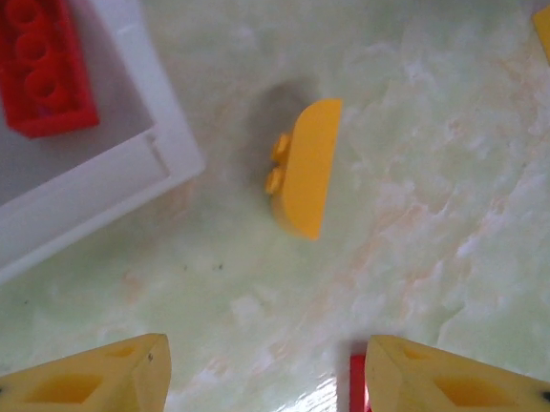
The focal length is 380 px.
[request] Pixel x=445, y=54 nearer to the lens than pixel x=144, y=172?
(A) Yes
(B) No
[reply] B
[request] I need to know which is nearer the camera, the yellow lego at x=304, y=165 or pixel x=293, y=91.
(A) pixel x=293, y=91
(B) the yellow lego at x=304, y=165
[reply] B
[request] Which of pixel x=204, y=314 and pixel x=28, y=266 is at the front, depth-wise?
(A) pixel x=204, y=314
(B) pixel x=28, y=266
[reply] B
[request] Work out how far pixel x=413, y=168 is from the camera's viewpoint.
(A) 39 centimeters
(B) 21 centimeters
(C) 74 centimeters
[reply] B
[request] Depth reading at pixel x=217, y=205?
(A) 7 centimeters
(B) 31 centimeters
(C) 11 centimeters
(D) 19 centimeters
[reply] D
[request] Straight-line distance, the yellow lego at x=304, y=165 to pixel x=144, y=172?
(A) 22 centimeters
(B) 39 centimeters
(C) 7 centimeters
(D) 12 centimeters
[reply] C
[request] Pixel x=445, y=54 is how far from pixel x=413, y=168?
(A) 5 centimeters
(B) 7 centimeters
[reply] B
